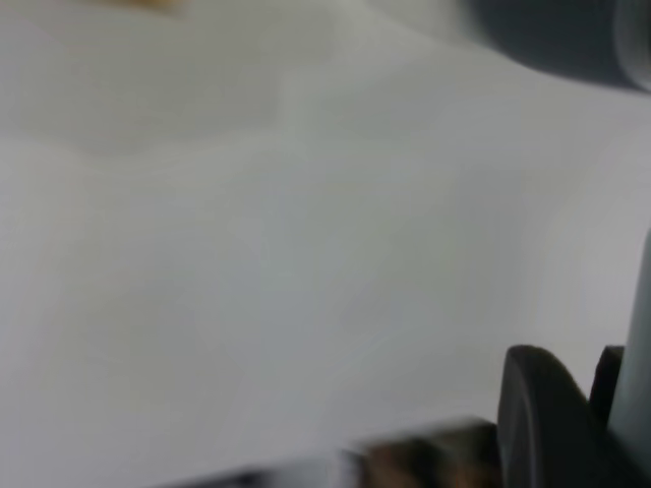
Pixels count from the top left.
Between the point at 100,129 and the point at 434,262, how much farther out is the latter? Reply in plain English. Relative to the point at 100,129, the point at 434,262 is further back by 10.8 centimetres.
Between the point at 346,153 and the point at 532,192, how much farther out is the latter? Reply in plain English. Relative to the point at 346,153, the point at 532,192 is further back by 6.4 centimetres.
Between the point at 100,132 and the point at 95,443, how much farther out is the latter? Reply in plain English. Relative to the point at 100,132, the point at 95,443 is further back by 7.0 centimetres.
Let me know the depth of the point at 627,208. Reply in plain English. In camera coordinates, the point at 627,208 has a depth of 38.1 centimetres.
Now find how far the point at 100,129 is from the point at 627,208. Reply in plain English. Measured point to point, the point at 627,208 and the point at 100,129 are 30.5 centimetres apart.
